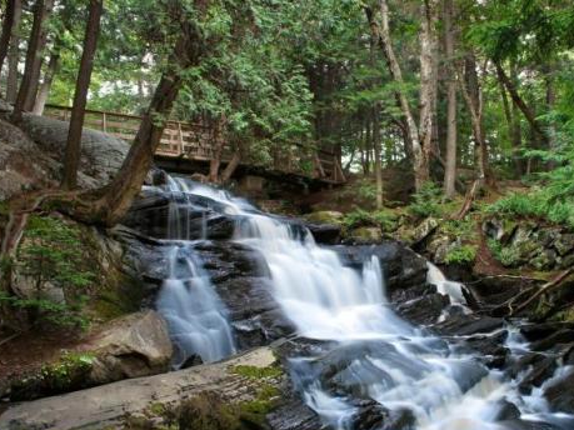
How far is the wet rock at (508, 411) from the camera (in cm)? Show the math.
Opposite edges: (496, 413), (521, 413)
Physical span: about 32.2 cm
Apparent span = 521 - 496 = 25 px
Focal length: about 550 px
Distance from the camera = focal length * physical span / apparent span = 550 * 32.2 / 25 = 708.4 cm
